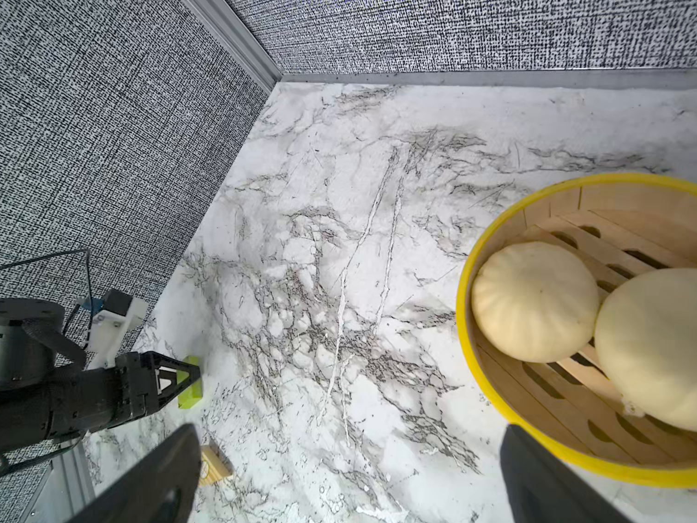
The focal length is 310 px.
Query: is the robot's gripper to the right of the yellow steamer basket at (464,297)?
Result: No.
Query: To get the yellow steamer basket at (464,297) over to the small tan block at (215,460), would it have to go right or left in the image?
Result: Left.
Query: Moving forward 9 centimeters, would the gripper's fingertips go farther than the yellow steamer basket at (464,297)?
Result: No.
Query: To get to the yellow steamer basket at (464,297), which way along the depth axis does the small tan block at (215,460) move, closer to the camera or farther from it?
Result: Closer.
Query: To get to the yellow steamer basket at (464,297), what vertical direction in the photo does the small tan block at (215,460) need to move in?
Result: Up.
